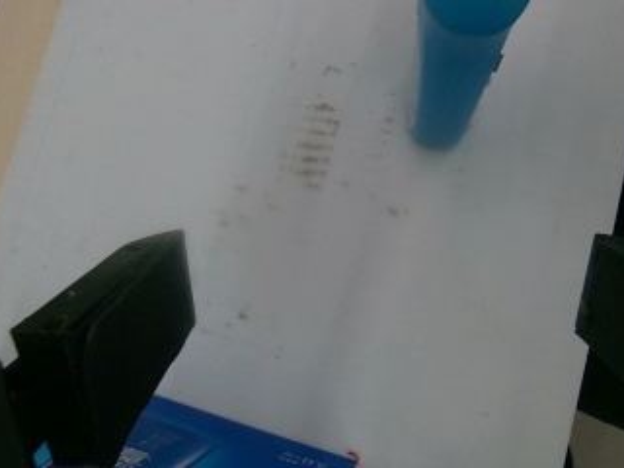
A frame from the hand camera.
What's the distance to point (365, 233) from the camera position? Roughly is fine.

Looks like 33 centimeters.

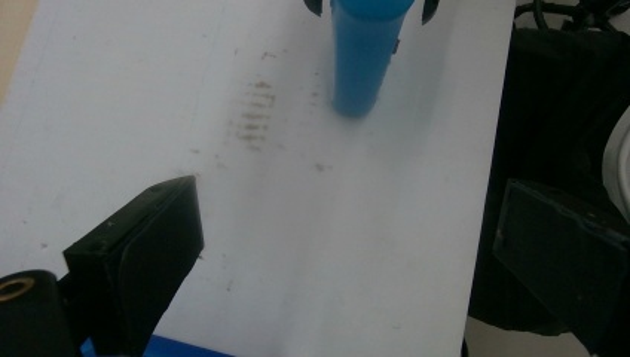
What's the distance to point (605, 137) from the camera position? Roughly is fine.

Looks like 41 centimeters.

